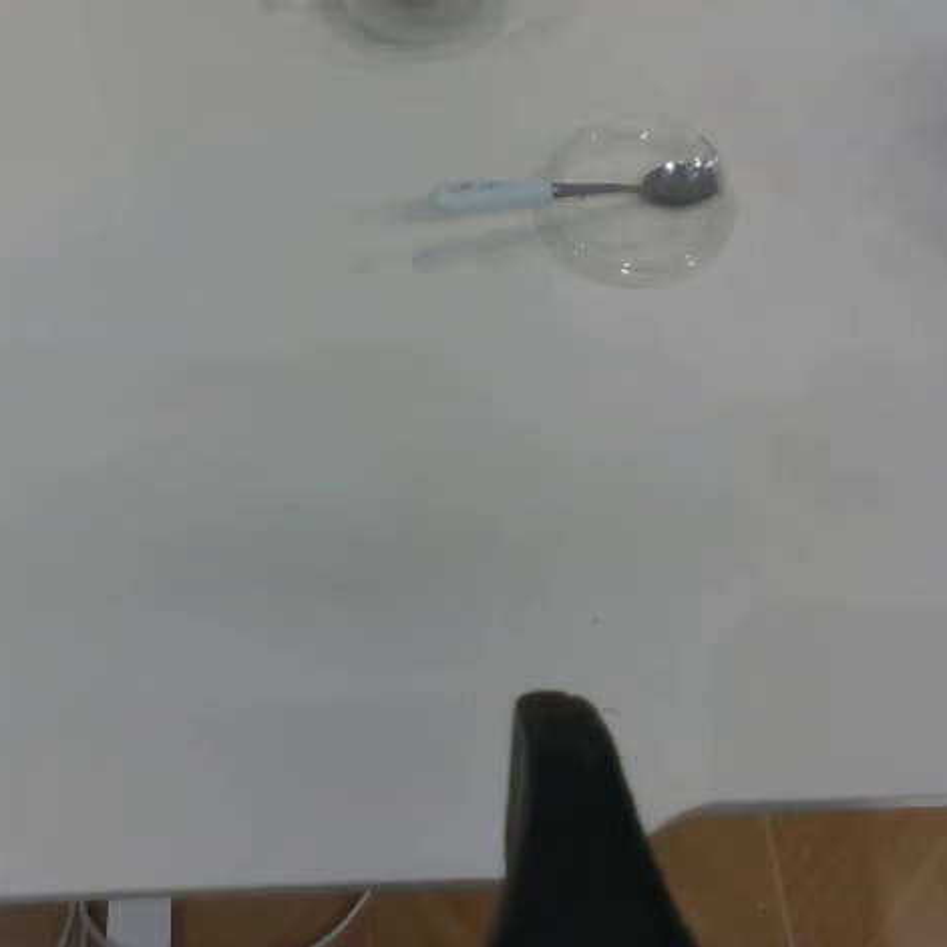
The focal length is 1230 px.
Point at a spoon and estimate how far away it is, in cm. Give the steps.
Pixel: (674, 185)
Edge pixels: (431, 191), (718, 182)
Apparent size = sqrt((718 - 431)^2 + (191 - 182)^2) = 287 px
Actual size: about 13.1 cm
Distance from the camera = focal length * actual size / apparent size = 1230 * 13.1 / 287 = 56.1 cm
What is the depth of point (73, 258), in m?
0.563
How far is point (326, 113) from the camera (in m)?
0.597
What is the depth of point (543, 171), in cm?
57.7
